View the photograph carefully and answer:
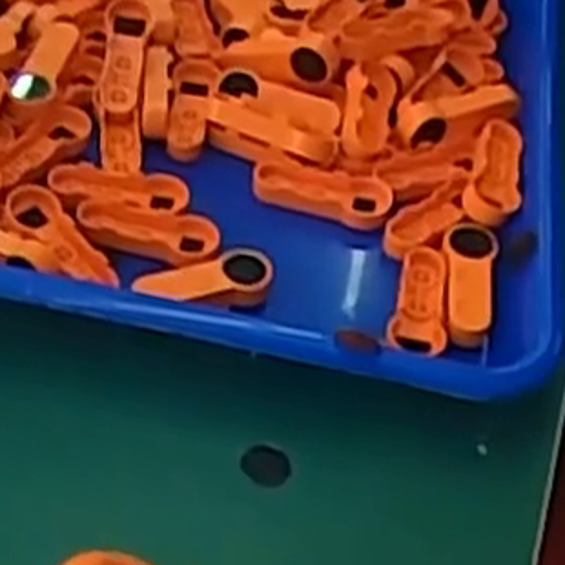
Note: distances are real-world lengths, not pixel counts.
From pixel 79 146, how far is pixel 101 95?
2.5 centimetres

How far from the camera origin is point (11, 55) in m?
0.485

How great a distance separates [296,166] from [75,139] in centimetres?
8.2

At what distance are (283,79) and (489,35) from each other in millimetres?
102

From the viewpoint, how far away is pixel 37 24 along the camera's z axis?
50.2cm

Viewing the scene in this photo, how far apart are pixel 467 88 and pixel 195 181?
12.0 cm

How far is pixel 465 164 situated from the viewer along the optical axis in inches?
20.13

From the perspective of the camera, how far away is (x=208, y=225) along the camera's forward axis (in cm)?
46.3

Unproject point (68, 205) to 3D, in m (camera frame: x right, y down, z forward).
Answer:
(-0.075, -0.027, 0.460)

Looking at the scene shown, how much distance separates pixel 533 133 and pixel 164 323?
0.176 m

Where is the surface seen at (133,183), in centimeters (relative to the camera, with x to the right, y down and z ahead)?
(-5.3, -3.6, 47.2)

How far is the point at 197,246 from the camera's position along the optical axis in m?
0.456

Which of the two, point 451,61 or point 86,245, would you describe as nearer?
point 86,245

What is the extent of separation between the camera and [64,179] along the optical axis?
46.7 centimetres

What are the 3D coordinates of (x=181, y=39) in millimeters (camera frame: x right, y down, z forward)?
(-40, -97, 527)

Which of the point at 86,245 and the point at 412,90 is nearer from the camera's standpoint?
the point at 86,245

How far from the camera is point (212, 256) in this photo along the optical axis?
1.488 ft

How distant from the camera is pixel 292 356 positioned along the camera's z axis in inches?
16.42

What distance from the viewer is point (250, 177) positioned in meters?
0.489

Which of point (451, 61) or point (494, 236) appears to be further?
point (451, 61)

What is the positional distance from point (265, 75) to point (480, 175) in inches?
3.52
